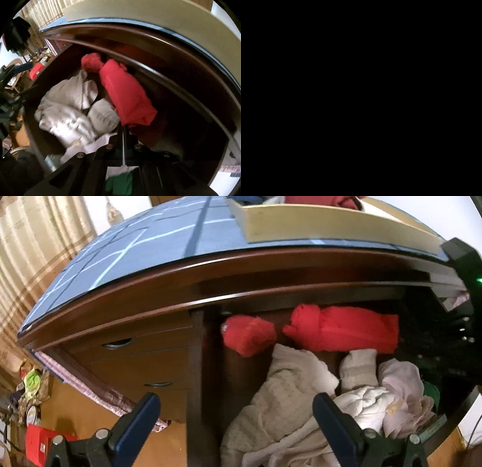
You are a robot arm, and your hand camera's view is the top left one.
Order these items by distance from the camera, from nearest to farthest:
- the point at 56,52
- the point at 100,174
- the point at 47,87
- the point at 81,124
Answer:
the point at 100,174 → the point at 81,124 → the point at 47,87 → the point at 56,52

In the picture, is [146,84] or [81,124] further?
[146,84]

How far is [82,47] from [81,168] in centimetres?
25.8

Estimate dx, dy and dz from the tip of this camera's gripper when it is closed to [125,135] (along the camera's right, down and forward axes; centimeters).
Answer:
(0.4, -0.1, -2.9)

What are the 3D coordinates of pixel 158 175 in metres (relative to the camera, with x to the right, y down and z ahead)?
(0.026, 0.050, 0.047)

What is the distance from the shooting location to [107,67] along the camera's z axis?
156mm

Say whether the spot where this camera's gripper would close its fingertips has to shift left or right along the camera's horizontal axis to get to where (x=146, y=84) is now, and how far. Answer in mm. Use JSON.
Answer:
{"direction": "right", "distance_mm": 49}

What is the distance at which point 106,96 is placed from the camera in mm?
176

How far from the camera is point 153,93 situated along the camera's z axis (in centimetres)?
17.0

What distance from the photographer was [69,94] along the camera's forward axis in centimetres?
14.9

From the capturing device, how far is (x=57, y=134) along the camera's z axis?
129 millimetres

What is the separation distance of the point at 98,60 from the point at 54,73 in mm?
117

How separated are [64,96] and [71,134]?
68mm

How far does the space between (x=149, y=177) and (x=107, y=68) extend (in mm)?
161

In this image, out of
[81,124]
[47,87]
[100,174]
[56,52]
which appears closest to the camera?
[100,174]

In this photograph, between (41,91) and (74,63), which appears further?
(74,63)

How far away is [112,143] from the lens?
0.286ft

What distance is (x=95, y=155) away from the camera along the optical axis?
6.9 cm

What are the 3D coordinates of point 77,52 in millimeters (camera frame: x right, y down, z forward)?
(-114, -135, 199)

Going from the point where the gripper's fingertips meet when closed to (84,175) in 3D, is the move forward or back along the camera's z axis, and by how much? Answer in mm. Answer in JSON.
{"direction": "back", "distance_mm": 78}

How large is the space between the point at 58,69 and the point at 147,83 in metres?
0.211

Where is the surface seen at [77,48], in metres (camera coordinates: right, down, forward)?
(-0.113, -0.142, 0.190)

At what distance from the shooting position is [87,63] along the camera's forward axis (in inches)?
7.47

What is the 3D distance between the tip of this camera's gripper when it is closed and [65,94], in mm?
118

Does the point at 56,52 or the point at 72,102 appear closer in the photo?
the point at 72,102

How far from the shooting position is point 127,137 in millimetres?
97
